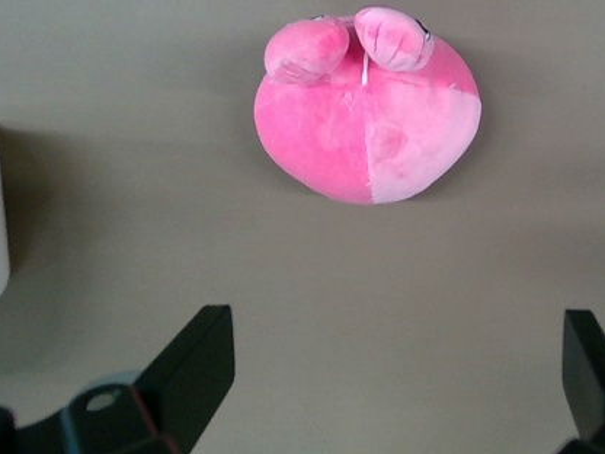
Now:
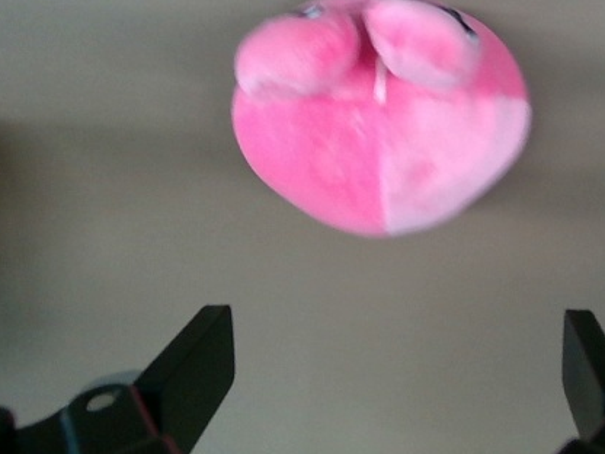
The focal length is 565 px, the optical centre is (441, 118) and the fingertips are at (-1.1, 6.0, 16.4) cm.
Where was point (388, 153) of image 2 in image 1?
[371, 121]
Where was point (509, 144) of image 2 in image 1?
[465, 128]
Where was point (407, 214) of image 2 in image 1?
[387, 176]
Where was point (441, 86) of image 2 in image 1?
[406, 67]
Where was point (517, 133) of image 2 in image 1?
[471, 121]
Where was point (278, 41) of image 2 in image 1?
[296, 34]
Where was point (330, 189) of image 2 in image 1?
[328, 155]
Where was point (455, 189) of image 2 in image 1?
[423, 158]
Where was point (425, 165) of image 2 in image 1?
[398, 134]
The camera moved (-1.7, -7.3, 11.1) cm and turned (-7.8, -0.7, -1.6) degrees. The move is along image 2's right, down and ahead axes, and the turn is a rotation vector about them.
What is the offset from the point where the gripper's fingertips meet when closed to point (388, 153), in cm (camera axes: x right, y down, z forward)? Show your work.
In image 1: (371, 121)
Lens distortion: small
Corrected for the turn = (371, 121) rotated by (7.8, 0.7, 1.6) degrees = (378, 42)
Disparity in y = 42 - 153 = -111 px
Pixels from centre = 42 - 118 = -76 px
Depth = (focal length × move down - pixels from centre × move ahead) / disparity = (565 × (-7.3) - (-76) × 11.1) / (-111) = (-4124.5 - (-843.6)) / (-111) = -3280.9 / (-111) = 29.6 cm
Right of the camera = (x - centre x) × depth / focal length = (388 - 441) × 29.6 / 565 = -2.8 cm
Down from the camera = (y - centre y) × depth / focal length = (153 - 118) × 29.6 / 565 = 1.8 cm
From the fingertips = (right, down, depth) - fingertips = (-2.8, 1.8, 29.6) - (-1.1, 6.0, 16.4) = (-1.7, -4.2, 13.2) cm
Between the fingers? no
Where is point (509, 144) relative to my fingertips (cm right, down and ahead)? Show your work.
In image 1: (465, 128)
Lens distortion: small
Corrected for the turn = (465, 128) rotated by (7.8, 0.7, 1.6) degrees = (473, 52)
Disparity in y = 52 - 144 = -92 px
Pixels from centre = 52 - 118 = -66 px
Depth = (focal length × move down - pixels from centre × move ahead) / disparity = (565 × (-7.3) - (-66) × 11.1) / (-92) = (-4124.5 - (-732.6)) / (-92) = -3391.9 / (-92) = 36.9 cm
Right of the camera = (x - centre x) × depth / focal length = (509 - 441) × 36.9 / 565 = 4.4 cm
Down from the camera = (y - centre y) × depth / focal length = (144 - 118) × 36.9 / 565 = 1.7 cm
From the fingertips = (right, down, depth) - fingertips = (4.4, 1.7, 36.9) - (-1.1, 6.0, 16.4) = (5.5, -4.3, 20.5) cm
Between the fingers? no
